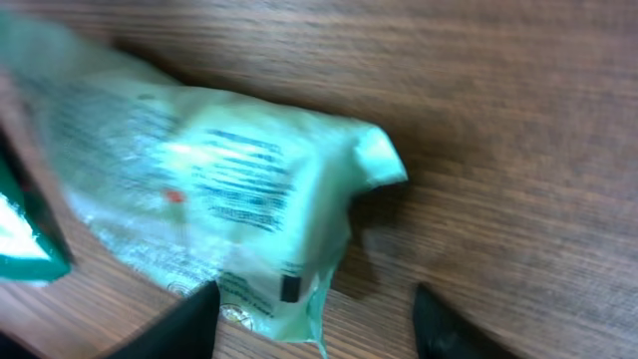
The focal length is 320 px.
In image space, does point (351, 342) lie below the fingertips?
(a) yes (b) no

a

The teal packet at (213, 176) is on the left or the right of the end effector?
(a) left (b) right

a

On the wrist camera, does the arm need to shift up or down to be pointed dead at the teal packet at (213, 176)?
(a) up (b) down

a

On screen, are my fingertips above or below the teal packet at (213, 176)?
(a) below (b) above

a

